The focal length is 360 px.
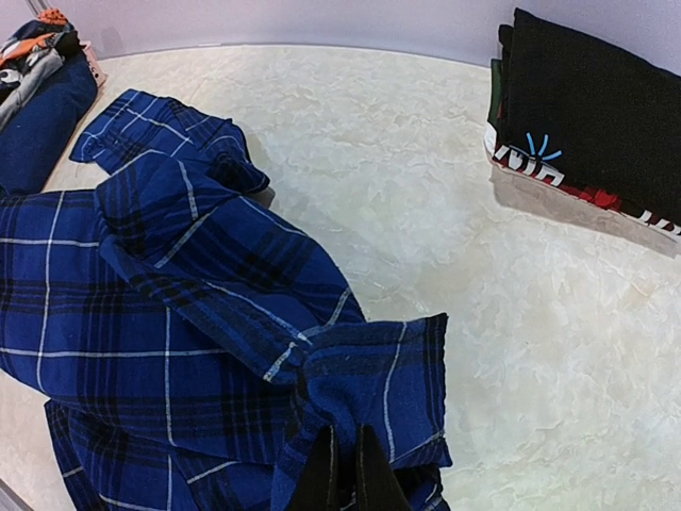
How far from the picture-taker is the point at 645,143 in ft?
0.845

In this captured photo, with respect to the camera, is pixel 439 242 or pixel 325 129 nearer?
pixel 439 242

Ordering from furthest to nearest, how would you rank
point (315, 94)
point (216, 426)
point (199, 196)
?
point (315, 94) → point (199, 196) → point (216, 426)

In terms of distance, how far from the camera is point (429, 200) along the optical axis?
35.1 centimetres

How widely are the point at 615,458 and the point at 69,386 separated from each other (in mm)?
470

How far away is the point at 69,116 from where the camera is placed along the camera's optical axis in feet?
1.425

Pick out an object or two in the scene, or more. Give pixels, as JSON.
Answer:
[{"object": "bunched cuff", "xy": [383, 374]}]

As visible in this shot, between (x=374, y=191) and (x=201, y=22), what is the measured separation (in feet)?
1.454

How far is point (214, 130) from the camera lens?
391mm

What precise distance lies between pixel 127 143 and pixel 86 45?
0.249 meters

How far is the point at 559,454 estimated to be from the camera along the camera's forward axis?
0.240 meters

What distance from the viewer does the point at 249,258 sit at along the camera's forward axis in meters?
0.261

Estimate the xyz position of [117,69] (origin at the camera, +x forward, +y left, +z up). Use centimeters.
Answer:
(52.5, 41.8, 34.3)

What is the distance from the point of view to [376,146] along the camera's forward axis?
386mm

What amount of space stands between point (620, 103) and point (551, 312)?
22.5cm

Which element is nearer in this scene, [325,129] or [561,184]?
[561,184]

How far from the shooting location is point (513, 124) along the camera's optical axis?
0.877 feet

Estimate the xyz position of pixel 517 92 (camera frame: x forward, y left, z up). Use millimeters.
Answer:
(281, -159, 148)
